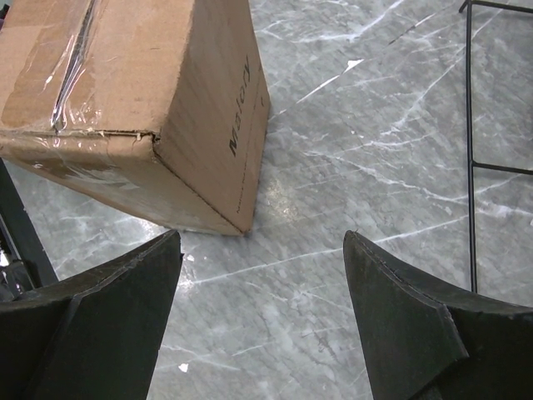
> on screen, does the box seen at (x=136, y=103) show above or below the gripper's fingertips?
above
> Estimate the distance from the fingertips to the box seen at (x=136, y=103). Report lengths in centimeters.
~8.1 centimeters
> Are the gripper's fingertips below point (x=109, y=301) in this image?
no
